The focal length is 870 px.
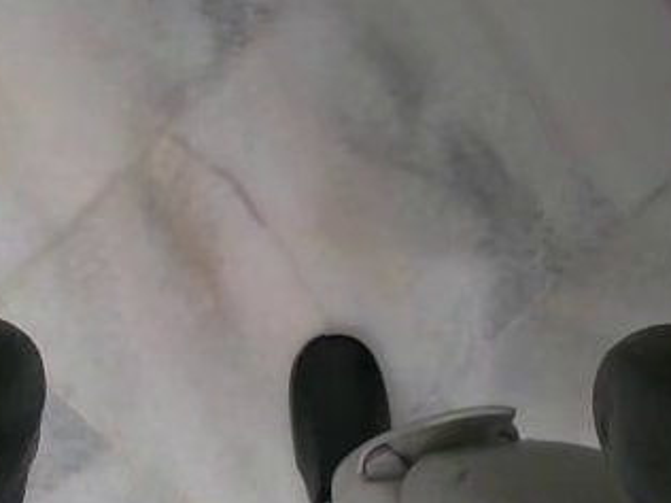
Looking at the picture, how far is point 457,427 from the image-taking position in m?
0.268

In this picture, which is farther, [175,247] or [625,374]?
[175,247]

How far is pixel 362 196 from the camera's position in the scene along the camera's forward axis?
23.07 inches

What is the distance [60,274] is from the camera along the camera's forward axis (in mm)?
564

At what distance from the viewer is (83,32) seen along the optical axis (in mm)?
574

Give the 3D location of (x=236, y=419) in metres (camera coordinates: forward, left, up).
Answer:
(0.566, 0.066, -0.114)

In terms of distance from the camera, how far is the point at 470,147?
59.3 cm

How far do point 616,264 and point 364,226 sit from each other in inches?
6.72

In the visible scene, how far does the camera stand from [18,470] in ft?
0.281

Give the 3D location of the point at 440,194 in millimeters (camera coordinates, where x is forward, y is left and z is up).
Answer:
(590, -70, 37)

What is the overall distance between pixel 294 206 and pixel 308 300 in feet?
0.209

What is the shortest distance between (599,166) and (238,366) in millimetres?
276

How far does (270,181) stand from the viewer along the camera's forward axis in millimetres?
581

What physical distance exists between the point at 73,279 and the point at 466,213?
0.878 ft

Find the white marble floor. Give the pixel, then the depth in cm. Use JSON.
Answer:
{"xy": [279, 90], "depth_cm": 58.5}

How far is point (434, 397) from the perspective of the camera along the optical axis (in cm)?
57.9

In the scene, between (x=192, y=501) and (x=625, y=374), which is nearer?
(x=625, y=374)
